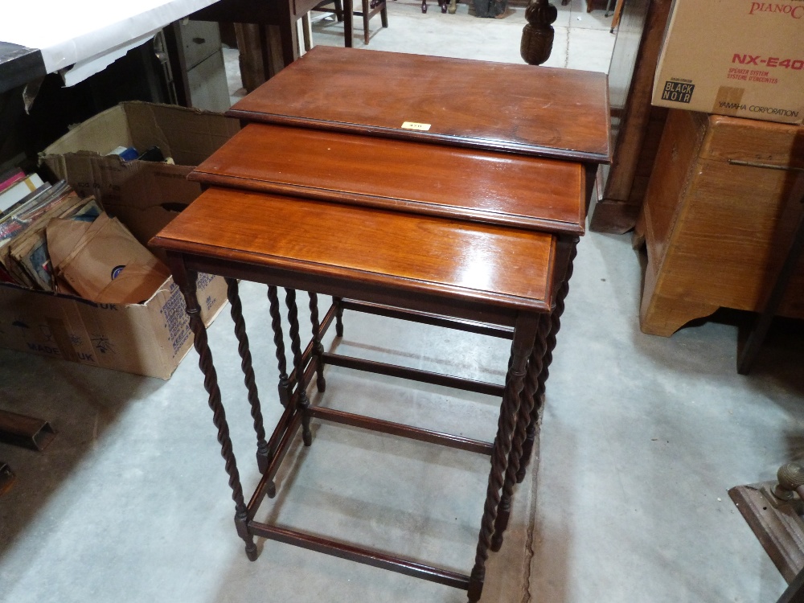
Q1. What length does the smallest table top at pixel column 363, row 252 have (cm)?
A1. My estimate is 40.5 cm.

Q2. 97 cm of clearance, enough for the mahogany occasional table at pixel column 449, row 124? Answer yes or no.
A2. yes

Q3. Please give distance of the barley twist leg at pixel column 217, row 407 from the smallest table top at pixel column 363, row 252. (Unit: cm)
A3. 30.4 cm

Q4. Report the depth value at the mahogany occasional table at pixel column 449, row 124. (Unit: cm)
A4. It's about 96.8 cm away.

